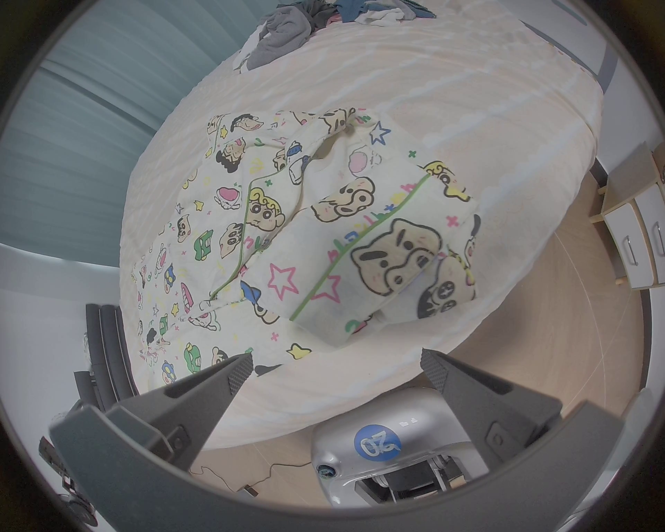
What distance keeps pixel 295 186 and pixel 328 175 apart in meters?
0.04

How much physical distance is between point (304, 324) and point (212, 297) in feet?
0.46

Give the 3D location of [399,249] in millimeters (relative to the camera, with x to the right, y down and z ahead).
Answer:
(39, -9, 100)

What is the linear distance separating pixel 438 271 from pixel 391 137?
0.434 ft

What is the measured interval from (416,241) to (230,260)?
0.592 ft

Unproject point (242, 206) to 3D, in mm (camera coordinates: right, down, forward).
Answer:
(-110, -73, 199)

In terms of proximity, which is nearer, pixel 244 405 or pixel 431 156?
pixel 431 156

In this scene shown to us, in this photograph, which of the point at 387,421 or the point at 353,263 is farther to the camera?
the point at 387,421

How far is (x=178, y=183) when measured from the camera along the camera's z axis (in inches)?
11.71

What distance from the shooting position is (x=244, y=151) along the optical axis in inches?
7.88

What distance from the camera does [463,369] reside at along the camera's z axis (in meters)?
0.06

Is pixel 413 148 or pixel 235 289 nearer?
pixel 413 148

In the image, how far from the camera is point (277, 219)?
0.539ft

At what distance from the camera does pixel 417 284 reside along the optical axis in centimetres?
9.9

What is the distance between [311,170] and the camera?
0.513 ft

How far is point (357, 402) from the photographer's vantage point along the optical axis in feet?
0.50

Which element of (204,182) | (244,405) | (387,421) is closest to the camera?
(244,405)

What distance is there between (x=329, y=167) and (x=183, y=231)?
262mm

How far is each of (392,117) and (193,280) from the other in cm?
32.0

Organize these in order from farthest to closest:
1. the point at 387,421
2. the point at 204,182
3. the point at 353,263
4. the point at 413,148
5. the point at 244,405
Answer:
the point at 387,421 → the point at 204,182 → the point at 244,405 → the point at 413,148 → the point at 353,263

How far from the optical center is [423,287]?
9.7 cm

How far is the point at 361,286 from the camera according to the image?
10.6cm

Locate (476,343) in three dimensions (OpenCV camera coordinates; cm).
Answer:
(42.9, 22.9, 41.9)
